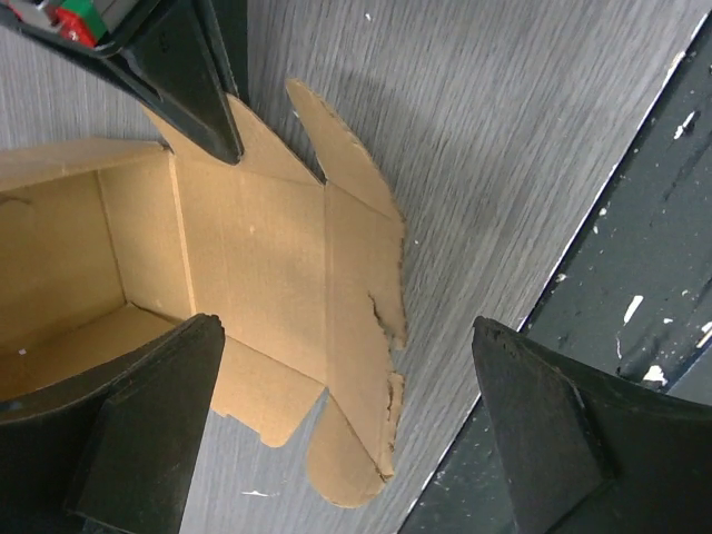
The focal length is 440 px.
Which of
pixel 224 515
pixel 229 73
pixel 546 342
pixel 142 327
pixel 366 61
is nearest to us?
pixel 229 73

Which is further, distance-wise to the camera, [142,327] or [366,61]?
[142,327]

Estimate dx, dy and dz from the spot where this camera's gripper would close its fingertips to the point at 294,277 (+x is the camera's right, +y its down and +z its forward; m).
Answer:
(-0.026, -0.014, 0.055)

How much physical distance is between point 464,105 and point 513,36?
1.09 inches

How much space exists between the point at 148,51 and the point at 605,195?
15.7 centimetres

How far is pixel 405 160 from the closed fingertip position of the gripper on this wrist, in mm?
76

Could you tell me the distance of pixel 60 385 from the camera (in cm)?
8.6

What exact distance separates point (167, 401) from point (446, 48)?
5.88 inches

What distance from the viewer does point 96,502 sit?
0.248 ft

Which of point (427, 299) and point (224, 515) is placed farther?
point (224, 515)

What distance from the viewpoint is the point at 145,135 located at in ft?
0.745

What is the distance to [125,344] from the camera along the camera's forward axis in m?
0.248

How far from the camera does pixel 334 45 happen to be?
0.175 meters

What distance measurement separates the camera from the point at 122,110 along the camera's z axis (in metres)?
0.225

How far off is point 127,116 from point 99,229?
0.226 feet

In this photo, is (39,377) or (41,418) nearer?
(41,418)

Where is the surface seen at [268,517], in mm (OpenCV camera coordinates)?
(-68, 191, 333)

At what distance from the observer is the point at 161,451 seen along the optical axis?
101mm

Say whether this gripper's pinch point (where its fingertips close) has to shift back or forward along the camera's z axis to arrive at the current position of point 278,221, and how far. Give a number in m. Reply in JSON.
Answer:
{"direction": "forward", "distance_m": 0.047}

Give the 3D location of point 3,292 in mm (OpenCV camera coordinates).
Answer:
(-172, 11, 210)

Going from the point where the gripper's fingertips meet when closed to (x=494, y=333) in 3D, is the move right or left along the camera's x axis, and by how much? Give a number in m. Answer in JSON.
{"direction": "right", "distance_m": 0.043}

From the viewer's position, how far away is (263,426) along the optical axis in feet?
0.770

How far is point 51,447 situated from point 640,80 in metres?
0.185

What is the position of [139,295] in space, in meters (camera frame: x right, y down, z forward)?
(-0.137, 0.016, 0.274)

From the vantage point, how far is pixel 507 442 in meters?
0.116

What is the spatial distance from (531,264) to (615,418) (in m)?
0.121

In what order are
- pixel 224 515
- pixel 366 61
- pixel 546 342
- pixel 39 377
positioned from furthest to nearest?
pixel 224 515 > pixel 39 377 > pixel 546 342 > pixel 366 61
